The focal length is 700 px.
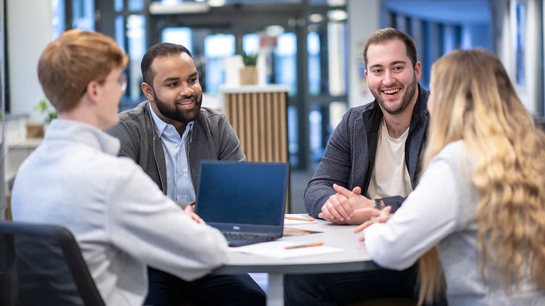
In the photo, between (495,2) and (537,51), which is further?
(495,2)

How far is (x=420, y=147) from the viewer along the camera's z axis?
274 cm

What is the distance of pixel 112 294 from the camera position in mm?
1662

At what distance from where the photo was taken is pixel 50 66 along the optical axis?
1644 millimetres

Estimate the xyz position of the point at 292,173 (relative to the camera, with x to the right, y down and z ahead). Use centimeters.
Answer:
(33, 33, 1127)

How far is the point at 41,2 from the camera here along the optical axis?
7.73m

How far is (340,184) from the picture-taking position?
2887 mm

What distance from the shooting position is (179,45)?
290cm

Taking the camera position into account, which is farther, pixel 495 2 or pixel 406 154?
pixel 495 2

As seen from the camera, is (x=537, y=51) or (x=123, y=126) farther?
(x=537, y=51)

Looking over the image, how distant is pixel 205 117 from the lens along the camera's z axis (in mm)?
2979

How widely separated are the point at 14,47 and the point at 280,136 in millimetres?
3576

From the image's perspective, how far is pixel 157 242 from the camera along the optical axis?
1.64 meters

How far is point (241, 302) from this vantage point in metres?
2.42

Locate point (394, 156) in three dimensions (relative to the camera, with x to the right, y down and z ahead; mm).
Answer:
(495, 13, 2824)

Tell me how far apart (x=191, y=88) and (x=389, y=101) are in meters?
0.81

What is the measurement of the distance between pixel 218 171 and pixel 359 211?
0.54 m

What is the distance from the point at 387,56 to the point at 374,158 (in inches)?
16.8

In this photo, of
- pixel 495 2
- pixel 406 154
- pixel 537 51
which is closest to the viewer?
pixel 406 154

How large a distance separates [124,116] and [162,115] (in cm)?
16

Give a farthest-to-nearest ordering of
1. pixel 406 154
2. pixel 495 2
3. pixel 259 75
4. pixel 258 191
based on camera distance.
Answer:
pixel 495 2 → pixel 259 75 → pixel 406 154 → pixel 258 191

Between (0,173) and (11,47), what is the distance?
419cm

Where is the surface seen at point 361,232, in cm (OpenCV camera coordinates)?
(28, 25, 224)
